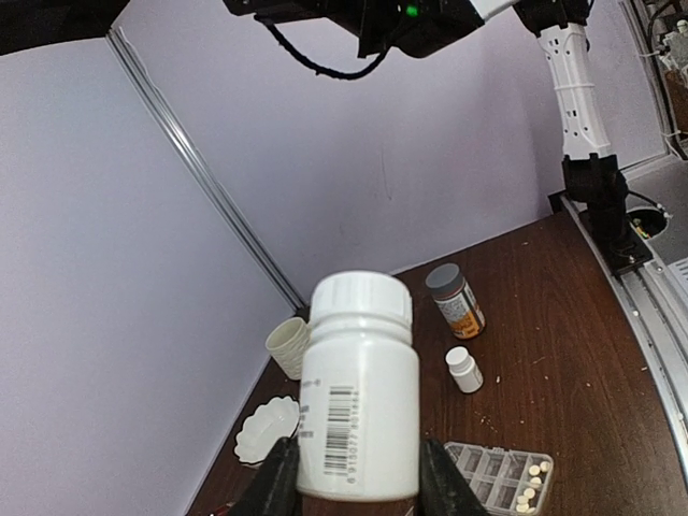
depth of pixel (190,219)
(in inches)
Maybe 31.6 inches.

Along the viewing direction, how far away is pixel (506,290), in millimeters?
Looks like 554 millimeters.

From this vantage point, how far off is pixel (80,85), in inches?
About 23.7 inches from the camera.

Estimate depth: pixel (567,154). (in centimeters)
Close to 43.9 centimeters.

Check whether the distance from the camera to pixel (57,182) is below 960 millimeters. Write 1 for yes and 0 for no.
1

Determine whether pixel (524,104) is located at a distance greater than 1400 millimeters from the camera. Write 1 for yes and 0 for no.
0

